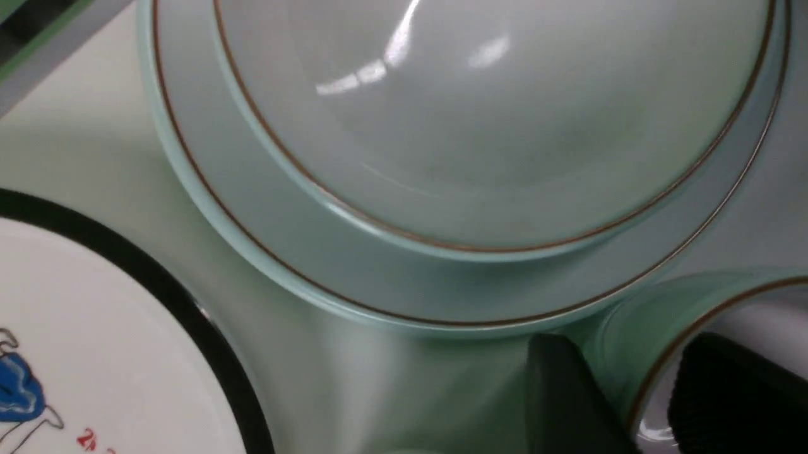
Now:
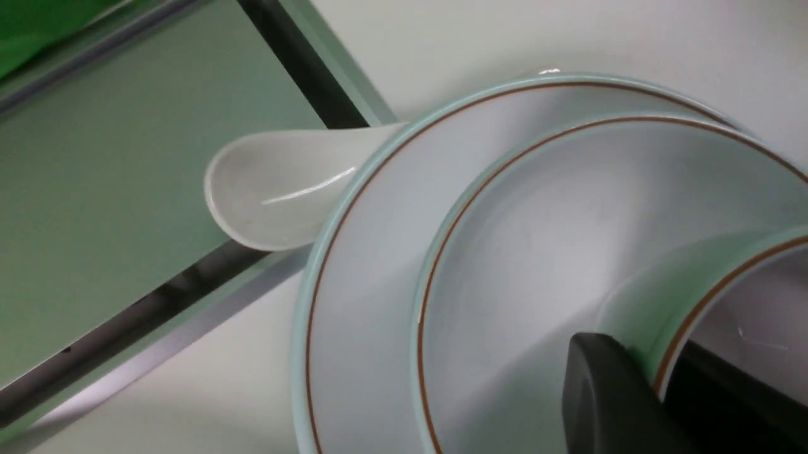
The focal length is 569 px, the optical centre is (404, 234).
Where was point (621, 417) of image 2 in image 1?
on the gripper
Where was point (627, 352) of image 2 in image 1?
on the gripper
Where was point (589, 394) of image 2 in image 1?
on the gripper
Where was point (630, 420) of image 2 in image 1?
on the gripper
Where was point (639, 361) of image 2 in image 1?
on the gripper
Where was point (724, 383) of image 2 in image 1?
on the gripper
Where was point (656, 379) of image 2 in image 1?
on the gripper
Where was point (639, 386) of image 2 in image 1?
on the gripper
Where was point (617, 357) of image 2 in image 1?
on the gripper
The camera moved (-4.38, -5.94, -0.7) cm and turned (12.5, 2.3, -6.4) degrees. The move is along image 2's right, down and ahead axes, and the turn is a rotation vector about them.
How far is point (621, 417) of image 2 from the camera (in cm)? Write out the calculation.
In image 1: it moves with the camera, so can't triangulate
Depth: about 8.7 cm
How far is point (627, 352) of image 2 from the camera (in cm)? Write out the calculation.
In image 1: it moves with the camera, so can't triangulate
Depth: about 10.7 cm
